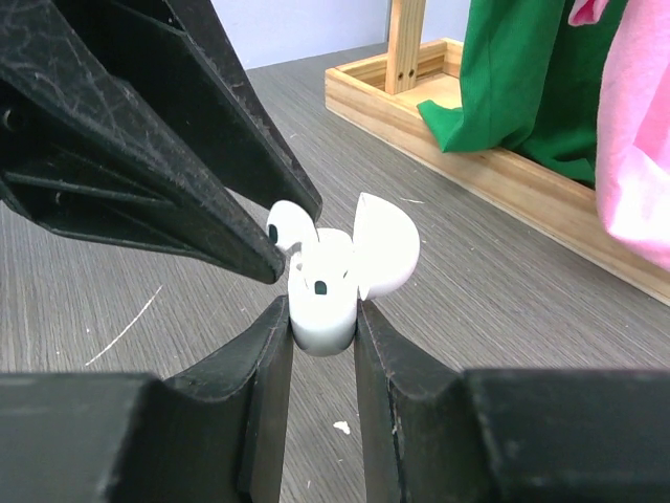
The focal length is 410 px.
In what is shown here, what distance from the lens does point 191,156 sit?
0.347 feet

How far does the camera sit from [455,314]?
0.309m

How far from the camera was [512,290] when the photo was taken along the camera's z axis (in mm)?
325

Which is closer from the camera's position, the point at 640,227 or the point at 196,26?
the point at 196,26

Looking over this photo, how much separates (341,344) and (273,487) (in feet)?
0.136

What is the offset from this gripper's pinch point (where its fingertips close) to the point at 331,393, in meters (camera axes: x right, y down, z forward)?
(0.003, 0.070, 0.114)

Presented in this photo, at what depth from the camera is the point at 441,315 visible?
0.308m

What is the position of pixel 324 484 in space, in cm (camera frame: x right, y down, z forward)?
(-0.3, 12.5, 22.4)

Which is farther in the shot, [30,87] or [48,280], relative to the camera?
[48,280]

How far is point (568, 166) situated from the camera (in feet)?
1.314

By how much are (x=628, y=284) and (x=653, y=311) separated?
28mm

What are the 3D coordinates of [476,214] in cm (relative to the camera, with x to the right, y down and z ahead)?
(14.3, -4.0, 39.7)

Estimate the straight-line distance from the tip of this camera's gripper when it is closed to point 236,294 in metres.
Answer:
0.188

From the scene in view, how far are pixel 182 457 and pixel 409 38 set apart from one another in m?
0.599

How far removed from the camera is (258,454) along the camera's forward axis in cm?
7.8

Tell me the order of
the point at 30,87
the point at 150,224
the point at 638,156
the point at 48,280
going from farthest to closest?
the point at 48,280
the point at 638,156
the point at 150,224
the point at 30,87

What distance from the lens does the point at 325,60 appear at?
0.708 meters

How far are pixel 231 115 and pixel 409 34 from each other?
0.508m

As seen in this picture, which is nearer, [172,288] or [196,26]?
[196,26]

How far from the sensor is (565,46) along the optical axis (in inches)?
14.20

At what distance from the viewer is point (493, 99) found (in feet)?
1.104

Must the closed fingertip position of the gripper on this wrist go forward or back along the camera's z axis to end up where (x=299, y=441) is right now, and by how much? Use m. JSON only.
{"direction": "forward", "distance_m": 0.092}

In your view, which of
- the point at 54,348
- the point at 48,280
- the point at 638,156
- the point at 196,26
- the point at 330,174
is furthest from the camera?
the point at 330,174

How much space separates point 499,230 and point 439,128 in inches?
4.50

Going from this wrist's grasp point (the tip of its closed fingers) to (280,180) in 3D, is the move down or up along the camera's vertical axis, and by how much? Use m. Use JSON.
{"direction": "up", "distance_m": 0.042}

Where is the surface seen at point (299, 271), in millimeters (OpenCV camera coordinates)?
(-9, 5, 121)

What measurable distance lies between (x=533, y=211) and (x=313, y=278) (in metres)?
0.322
